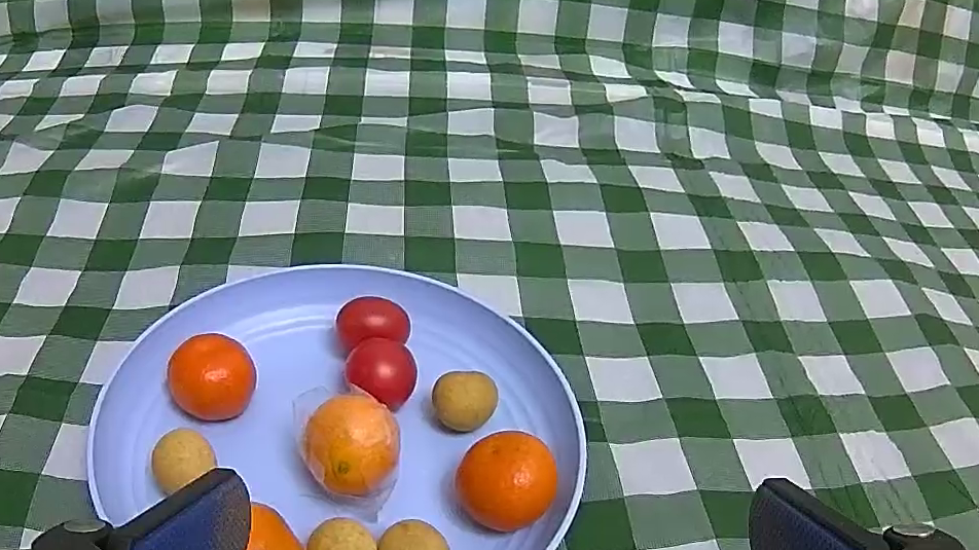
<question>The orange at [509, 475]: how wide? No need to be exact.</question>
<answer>approx. 38 mm</answer>
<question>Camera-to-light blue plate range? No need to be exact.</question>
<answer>approx. 362 mm</answer>
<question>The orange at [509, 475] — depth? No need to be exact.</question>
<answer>approx. 278 mm</answer>
